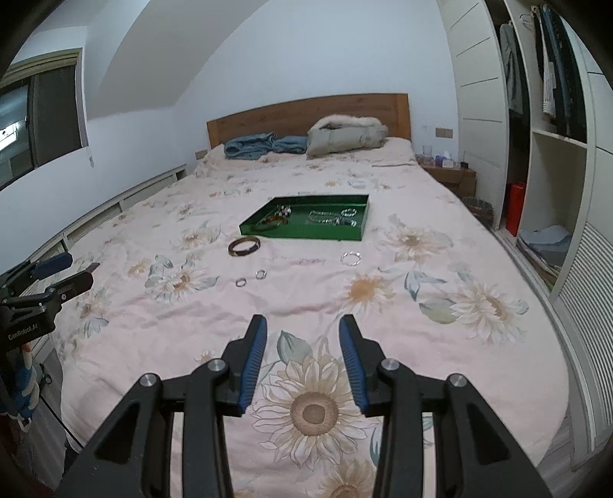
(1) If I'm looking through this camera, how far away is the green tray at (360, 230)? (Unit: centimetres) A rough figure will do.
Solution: 47 cm
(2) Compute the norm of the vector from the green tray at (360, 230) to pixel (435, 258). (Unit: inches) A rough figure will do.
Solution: 6 in
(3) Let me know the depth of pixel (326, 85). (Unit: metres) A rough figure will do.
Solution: 1.57 m
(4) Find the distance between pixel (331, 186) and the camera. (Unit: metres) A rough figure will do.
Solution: 0.86 m
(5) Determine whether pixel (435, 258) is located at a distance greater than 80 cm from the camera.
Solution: no
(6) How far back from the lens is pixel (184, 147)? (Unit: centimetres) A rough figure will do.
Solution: 215 cm
